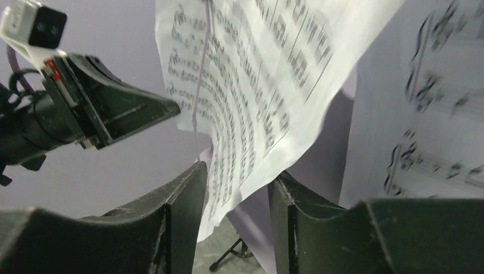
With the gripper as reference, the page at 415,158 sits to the right.
